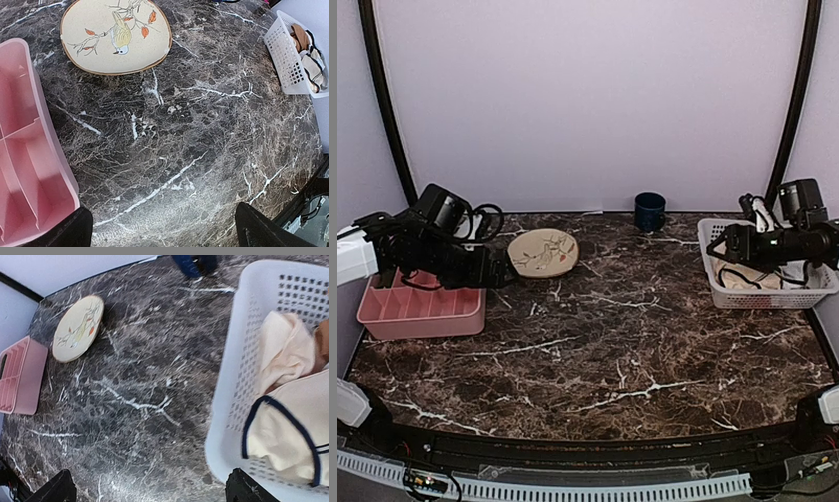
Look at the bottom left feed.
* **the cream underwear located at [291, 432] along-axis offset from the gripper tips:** 6.0 cm.
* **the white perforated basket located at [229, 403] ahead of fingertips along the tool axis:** 9.3 cm.
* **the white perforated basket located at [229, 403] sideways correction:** 7.6 cm to the right.
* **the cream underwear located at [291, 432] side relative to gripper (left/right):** Right.
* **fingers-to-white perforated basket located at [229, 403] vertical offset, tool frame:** 0.1 cm up.
